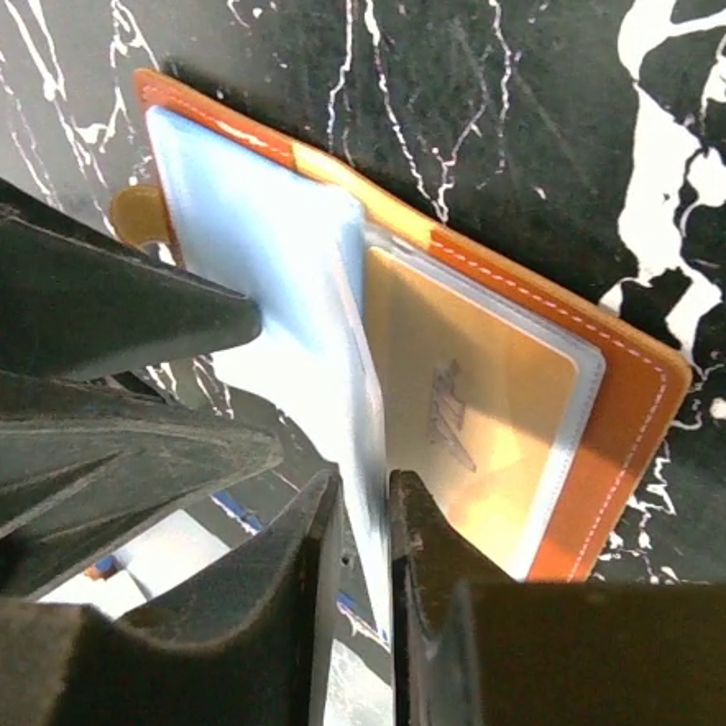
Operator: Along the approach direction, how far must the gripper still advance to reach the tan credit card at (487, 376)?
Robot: 0.9 in
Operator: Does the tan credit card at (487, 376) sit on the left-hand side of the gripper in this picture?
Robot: nope
